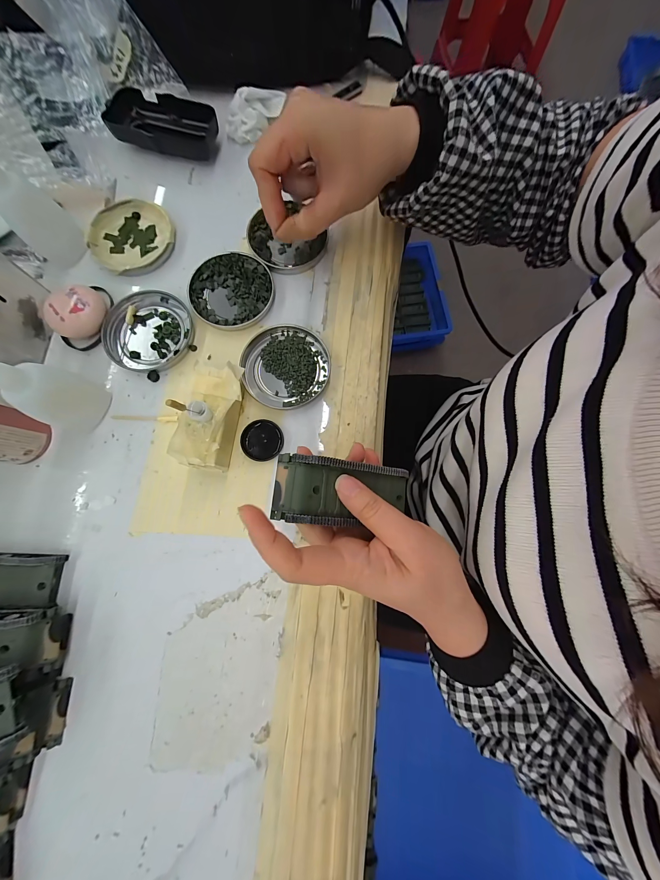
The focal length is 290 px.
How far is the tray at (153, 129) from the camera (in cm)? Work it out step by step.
Edges: (101, 113), (217, 142)
True size ≈ 12.5 cm
Apparent size = √((217 - 101)² + (142 - 113)²) = 120 px
Depth = focal length × true size / apparent size = 290 × 12.5 / 120 = 30.2 cm
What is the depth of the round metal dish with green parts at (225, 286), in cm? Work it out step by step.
Edges: (187, 290), (274, 291)
True size ≈ 8.3 cm
Apparent size = √((274 - 187)² + (291 - 290)²) = 87 px
Depth = focal length × true size / apparent size = 290 × 8.3 / 87 = 27.7 cm
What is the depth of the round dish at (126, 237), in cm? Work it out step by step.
Edges: (87, 237), (175, 237)
True size ≈ 8.7 cm
Apparent size = 175 - 87 = 88 px
Depth = focal length × true size / apparent size = 290 × 8.7 / 88 = 28.7 cm
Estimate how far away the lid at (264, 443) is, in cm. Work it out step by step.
Edges: (239, 441), (283, 441)
True size ≈ 3.8 cm
Apparent size = 283 - 239 = 44 px
Depth = focal length × true size / apparent size = 290 × 3.8 / 44 = 25.0 cm
